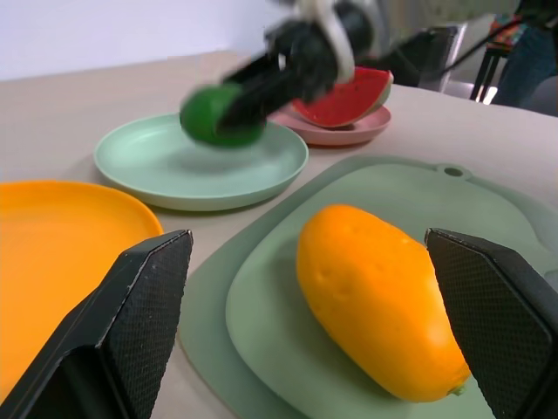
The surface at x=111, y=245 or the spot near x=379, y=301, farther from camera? surface at x=111, y=245
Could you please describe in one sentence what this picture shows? A gripper's two dark fingers are open around a yellow-orange, fruit-like object on a green board, while another robot arm holds a green object over a mint plate, with an orange plate and a red watermelon-like slice on a pink plate also on the table.
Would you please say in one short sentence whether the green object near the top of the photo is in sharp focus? No, the green object looks blurry.
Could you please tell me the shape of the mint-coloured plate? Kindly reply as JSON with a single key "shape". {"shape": "round"}
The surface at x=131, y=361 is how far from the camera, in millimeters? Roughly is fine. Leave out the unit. 63
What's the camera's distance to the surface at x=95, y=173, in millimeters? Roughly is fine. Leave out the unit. 299
